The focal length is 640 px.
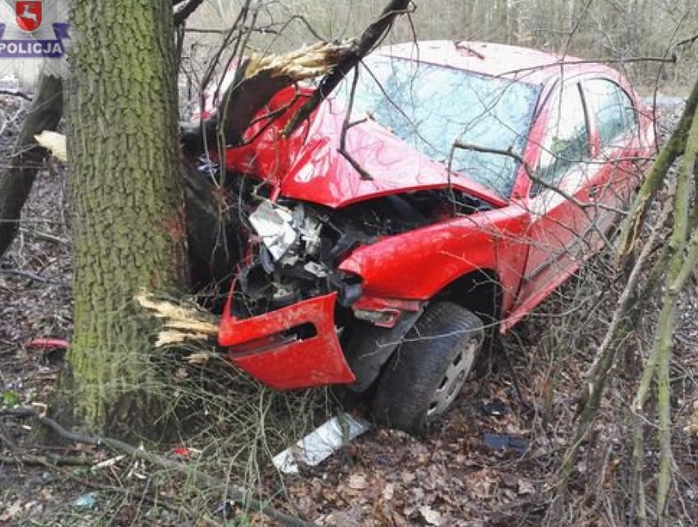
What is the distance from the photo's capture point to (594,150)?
4031 mm

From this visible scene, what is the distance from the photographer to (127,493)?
271 centimetres

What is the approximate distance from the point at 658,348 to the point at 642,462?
18.5 inches

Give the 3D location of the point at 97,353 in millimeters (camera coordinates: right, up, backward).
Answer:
(-1122, -404, -2908)

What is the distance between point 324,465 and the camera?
3109mm

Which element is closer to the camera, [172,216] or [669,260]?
[669,260]

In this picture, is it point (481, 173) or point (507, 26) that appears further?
point (507, 26)

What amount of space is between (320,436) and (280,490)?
0.39 meters

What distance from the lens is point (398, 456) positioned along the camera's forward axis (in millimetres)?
3248

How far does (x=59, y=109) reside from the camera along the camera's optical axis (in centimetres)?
344

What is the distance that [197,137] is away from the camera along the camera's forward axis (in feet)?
11.0

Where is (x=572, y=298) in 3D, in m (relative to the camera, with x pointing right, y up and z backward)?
(1.20, -0.19, -3.41)

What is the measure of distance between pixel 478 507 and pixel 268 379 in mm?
1150

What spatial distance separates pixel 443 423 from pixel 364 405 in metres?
0.45

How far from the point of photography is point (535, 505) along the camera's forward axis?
2.81 meters

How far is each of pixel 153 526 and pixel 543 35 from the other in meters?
5.19

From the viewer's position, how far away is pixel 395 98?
395 cm

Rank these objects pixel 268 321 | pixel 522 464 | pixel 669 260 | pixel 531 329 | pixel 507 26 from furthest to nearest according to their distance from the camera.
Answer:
pixel 507 26 → pixel 531 329 → pixel 522 464 → pixel 268 321 → pixel 669 260

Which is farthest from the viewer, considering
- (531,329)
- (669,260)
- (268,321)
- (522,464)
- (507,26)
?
(507,26)

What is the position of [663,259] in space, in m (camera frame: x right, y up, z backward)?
(0.99, 0.01, -2.00)

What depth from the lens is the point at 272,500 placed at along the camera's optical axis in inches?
111

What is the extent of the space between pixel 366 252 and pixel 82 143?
1.27 metres
